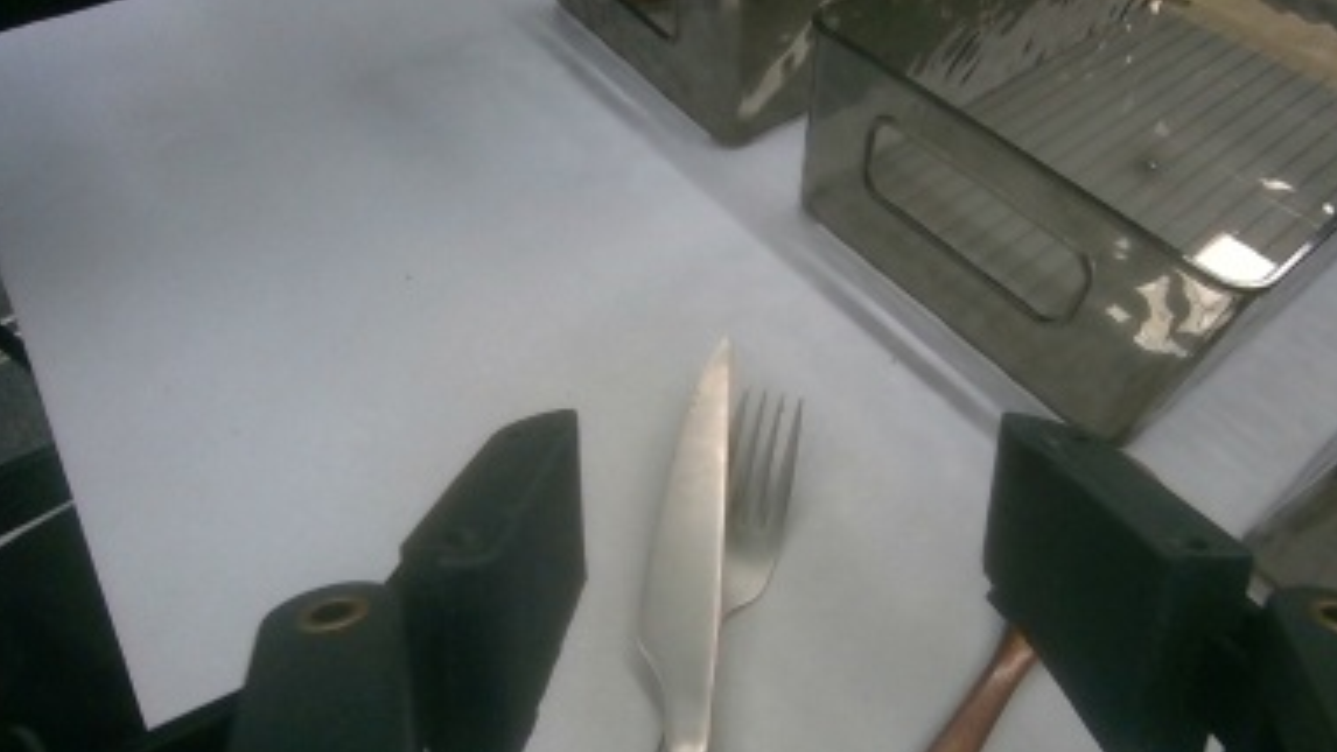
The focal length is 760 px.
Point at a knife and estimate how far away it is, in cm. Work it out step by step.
Position in the image: (684, 571)
Endpoints: (646, 581), (719, 587)
Apparent size = √((719 - 646)² + (587 - 581)²) = 73 px
Real size ≈ 1.9 cm
Depth = focal length × real size / apparent size = 760 × 1.9 / 73 = 19.8 cm
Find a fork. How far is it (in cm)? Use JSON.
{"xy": [761, 435], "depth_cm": 24.4}
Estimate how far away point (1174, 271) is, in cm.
18.3
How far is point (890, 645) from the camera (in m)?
0.207
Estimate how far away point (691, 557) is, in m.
0.204
